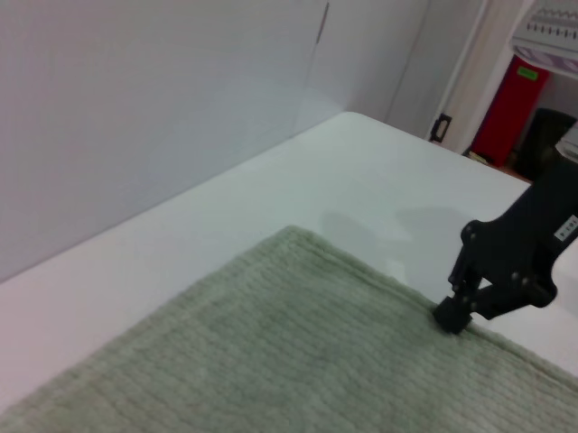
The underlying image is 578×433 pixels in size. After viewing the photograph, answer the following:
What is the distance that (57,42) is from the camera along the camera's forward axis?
29.7 centimetres

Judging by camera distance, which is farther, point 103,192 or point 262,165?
point 262,165

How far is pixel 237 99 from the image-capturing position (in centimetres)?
49.5

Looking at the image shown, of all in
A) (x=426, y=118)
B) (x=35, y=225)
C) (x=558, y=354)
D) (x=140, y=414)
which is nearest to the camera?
(x=140, y=414)

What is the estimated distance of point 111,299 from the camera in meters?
0.364

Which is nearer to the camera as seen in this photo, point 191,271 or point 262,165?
point 191,271

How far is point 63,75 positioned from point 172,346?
17.0 centimetres

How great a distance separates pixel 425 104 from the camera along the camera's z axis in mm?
1191

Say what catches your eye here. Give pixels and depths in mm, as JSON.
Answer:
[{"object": "towel", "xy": [297, 352], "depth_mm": 356}, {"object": "pale wall", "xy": [135, 107], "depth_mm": 379}]

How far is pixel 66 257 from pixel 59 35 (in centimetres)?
15.8

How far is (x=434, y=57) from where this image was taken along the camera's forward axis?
1.032 m

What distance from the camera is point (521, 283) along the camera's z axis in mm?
342

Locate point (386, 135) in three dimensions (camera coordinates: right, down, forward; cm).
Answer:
(13.6, -11.0, 72.9)

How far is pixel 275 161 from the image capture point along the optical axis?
1.943 feet

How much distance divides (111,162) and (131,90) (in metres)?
0.054

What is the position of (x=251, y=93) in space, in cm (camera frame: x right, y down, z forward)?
(-2.9, -11.7, 51.0)

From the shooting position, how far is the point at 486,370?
382 millimetres

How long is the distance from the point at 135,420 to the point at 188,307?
9.1 cm
